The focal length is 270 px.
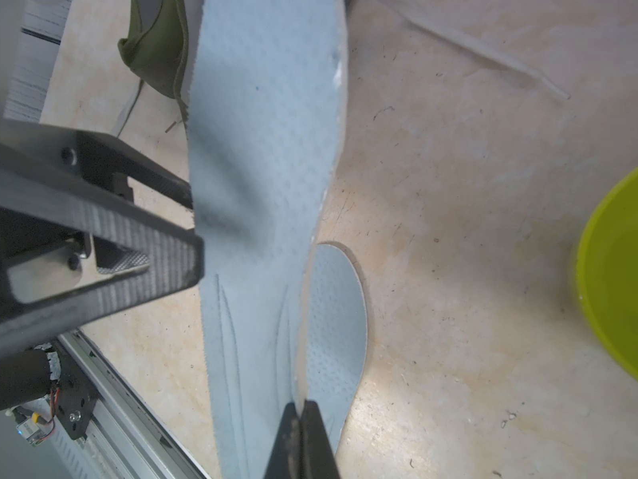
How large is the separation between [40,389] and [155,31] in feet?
1.426

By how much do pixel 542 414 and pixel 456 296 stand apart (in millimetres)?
78

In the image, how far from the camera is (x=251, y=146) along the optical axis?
0.261 ft

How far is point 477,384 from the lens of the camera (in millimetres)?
181

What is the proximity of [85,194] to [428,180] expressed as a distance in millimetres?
199

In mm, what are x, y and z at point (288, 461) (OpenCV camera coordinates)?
(-8, 51, 64)

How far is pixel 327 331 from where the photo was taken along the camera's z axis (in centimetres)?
21.7

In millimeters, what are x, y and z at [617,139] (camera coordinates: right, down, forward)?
(173, -54, 170)

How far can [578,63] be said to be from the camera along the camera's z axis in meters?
0.180

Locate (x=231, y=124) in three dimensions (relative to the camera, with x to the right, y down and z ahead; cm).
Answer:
(-2.7, -3.2, 8.2)

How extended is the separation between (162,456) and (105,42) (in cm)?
51.4

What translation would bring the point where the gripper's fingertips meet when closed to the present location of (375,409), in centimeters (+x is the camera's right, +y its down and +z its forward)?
(4.7, 6.5, 10.9)

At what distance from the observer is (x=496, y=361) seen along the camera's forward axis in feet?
0.587

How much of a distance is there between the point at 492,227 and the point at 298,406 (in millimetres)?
171

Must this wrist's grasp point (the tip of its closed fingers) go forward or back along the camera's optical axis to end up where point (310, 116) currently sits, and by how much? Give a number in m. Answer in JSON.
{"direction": "back", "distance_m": 0.025}

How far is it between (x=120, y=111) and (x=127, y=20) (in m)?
0.120

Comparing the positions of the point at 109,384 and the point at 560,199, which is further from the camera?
the point at 109,384

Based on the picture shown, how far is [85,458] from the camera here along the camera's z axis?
1.019 feet

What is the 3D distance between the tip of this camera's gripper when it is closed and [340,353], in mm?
124

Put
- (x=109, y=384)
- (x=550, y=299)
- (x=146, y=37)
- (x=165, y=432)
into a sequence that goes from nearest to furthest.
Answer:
(x=550, y=299)
(x=146, y=37)
(x=165, y=432)
(x=109, y=384)

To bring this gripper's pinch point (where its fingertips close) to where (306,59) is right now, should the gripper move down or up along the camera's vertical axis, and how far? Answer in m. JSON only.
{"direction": "up", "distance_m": 0.095}

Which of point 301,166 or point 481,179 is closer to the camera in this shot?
point 301,166

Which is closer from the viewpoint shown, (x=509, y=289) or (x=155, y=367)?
(x=509, y=289)

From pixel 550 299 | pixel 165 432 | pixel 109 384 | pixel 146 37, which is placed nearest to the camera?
pixel 550 299

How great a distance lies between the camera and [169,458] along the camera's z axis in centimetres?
27.1

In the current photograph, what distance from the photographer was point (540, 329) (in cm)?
17.3

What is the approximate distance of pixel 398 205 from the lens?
0.210 meters
